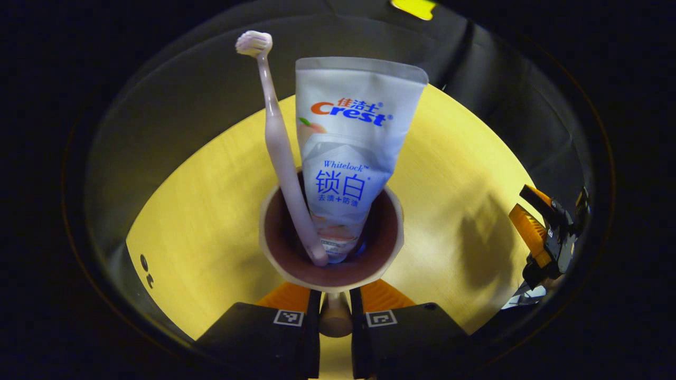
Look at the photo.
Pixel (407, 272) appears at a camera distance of 19.5 cm.
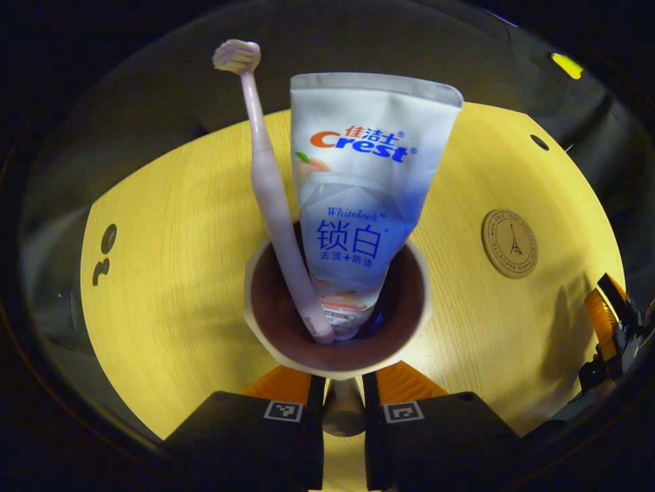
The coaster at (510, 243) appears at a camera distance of 17.8 cm.
